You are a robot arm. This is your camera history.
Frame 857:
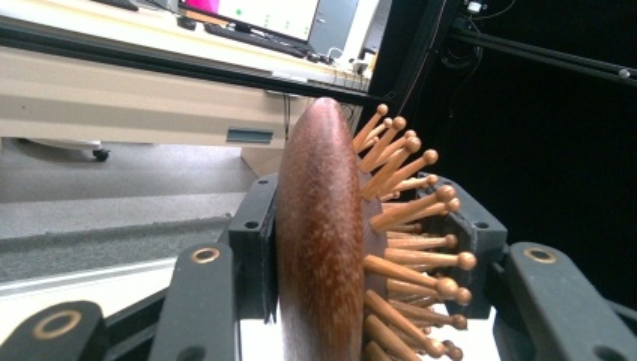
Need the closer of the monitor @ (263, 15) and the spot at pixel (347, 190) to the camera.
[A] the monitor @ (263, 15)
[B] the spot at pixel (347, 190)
[B]
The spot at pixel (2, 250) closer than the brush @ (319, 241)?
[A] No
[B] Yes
[A]
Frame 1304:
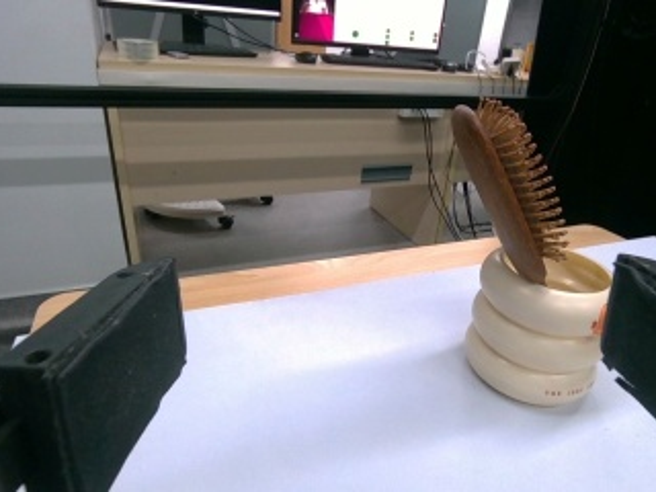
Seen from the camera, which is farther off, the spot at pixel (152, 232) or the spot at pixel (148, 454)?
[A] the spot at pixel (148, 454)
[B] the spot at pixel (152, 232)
[B]
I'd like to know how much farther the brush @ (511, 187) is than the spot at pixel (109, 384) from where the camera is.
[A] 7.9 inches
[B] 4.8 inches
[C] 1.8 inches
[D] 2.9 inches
[A]
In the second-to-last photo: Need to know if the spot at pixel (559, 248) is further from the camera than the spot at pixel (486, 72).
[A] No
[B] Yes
[A]
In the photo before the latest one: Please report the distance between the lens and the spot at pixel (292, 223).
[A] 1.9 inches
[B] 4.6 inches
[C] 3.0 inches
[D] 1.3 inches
[C]
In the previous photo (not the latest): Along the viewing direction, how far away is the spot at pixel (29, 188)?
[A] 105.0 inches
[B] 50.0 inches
[B]
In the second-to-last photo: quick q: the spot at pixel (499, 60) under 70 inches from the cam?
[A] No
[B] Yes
[B]
